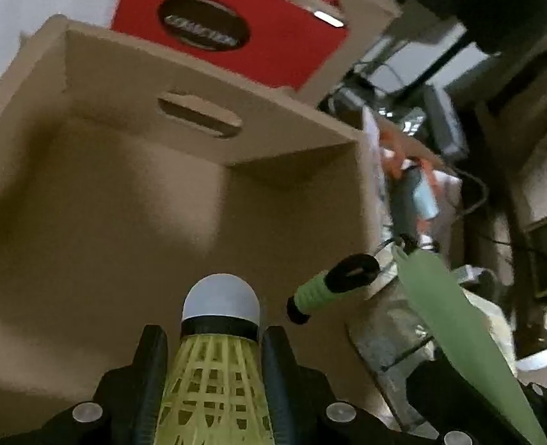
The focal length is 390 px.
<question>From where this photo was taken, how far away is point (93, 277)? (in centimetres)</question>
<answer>roughly 22.9 centimetres</answer>
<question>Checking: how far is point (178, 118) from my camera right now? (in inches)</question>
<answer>roughly 10.9 inches</answer>
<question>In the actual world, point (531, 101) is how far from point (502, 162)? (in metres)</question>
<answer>roughly 0.234 metres</answer>
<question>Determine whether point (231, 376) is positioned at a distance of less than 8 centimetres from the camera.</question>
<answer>no</answer>
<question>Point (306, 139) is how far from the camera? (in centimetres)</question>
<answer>roughly 28.1 centimetres</answer>
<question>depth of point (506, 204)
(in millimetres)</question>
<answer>roughly 753 millimetres</answer>
